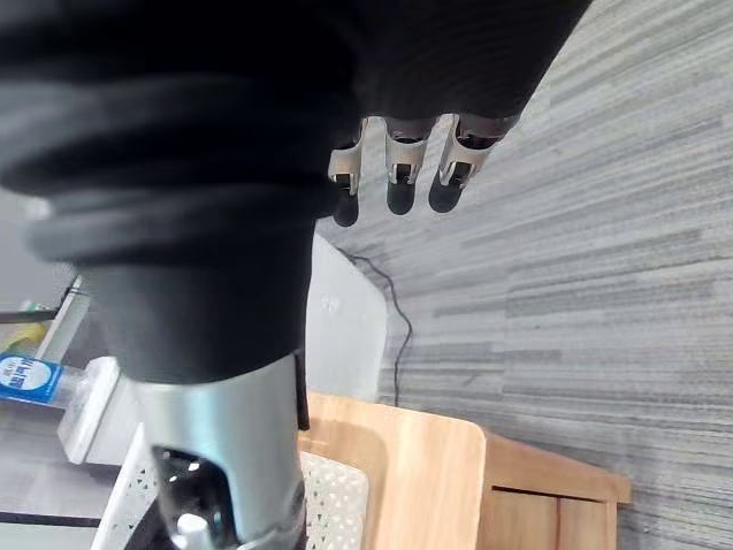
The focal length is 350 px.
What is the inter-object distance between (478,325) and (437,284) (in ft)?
0.569

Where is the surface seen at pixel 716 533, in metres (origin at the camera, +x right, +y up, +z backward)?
(0.453, -0.334, -0.428)

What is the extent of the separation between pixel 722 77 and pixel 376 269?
876 mm

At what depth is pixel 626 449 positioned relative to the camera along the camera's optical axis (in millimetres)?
536

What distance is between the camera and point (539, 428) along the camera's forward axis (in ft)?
2.080

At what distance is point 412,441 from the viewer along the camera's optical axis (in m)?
0.284

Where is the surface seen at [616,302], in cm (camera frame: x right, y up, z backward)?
(44.7, -4.9, -63.5)

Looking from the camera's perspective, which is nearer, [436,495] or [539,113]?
[436,495]

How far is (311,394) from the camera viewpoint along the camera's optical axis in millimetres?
404

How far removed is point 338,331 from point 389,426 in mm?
637

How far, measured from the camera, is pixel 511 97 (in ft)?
0.259

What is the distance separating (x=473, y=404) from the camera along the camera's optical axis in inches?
29.15

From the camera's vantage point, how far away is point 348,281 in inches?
38.95

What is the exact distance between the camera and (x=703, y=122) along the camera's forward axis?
65.0cm

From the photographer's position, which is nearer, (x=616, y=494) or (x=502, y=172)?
(x=616, y=494)

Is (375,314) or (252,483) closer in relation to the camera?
(252,483)

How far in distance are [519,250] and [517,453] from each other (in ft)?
1.942

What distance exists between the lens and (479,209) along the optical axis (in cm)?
94.2

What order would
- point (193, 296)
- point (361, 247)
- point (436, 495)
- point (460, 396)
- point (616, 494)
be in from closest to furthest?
point (193, 296)
point (436, 495)
point (616, 494)
point (460, 396)
point (361, 247)

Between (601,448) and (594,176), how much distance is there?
1.765ft

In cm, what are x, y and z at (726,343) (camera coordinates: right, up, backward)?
(52.4, -10.0, -50.7)

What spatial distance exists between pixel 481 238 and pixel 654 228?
34.3cm

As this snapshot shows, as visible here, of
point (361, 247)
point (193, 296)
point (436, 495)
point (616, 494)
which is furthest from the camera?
point (361, 247)
